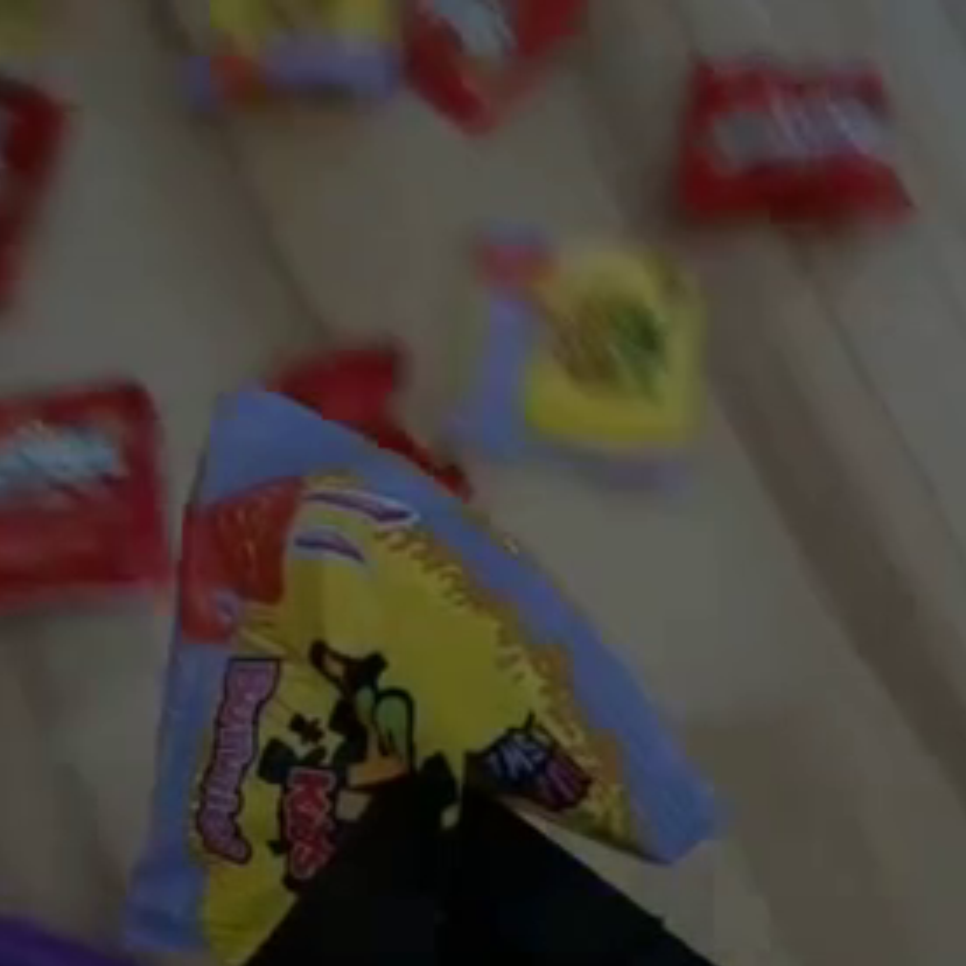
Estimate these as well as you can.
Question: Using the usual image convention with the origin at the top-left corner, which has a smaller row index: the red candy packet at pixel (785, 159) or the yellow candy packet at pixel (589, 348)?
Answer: The red candy packet.

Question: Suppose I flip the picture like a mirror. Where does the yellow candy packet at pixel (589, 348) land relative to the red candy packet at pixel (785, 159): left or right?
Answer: Right.

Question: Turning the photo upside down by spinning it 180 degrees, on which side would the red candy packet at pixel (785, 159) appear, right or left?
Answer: Left.

